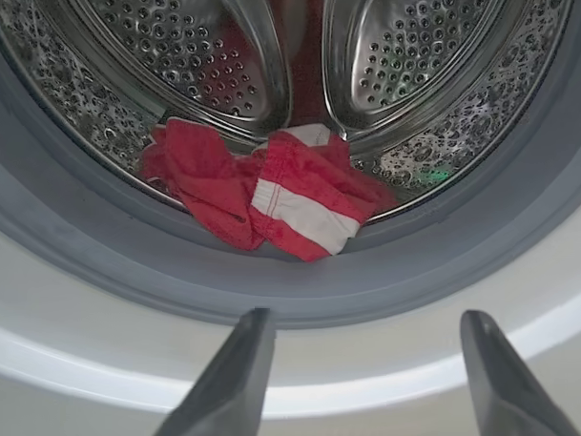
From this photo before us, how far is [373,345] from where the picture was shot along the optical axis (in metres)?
0.300

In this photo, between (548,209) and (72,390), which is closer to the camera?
(548,209)

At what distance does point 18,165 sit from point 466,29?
0.422 m

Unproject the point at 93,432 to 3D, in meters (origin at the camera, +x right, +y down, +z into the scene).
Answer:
(-0.129, 0.143, 0.324)

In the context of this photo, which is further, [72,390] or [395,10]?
[395,10]

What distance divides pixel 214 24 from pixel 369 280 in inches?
14.54

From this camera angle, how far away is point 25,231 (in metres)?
0.230

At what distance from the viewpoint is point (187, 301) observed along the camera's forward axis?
0.266m

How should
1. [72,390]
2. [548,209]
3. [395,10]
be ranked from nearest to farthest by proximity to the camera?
1. [548,209]
2. [72,390]
3. [395,10]

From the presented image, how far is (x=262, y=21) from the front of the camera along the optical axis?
522 millimetres

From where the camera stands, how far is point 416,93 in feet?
1.711

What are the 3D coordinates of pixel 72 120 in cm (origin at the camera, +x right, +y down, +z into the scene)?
(-12.0, -5.4, 28.5)

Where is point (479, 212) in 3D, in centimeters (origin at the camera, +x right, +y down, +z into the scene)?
(10.6, -0.3, 24.9)

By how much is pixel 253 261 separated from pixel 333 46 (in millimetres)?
321

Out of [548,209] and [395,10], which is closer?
[548,209]

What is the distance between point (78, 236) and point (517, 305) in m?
0.250

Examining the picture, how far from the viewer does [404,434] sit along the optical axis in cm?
34.9

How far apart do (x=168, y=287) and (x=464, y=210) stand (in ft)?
0.557

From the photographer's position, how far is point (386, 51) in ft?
1.659

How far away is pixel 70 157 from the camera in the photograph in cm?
26.6

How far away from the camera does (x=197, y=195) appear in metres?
0.310

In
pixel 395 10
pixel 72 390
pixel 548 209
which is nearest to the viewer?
pixel 548 209

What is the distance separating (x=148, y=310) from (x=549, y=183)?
0.743 ft
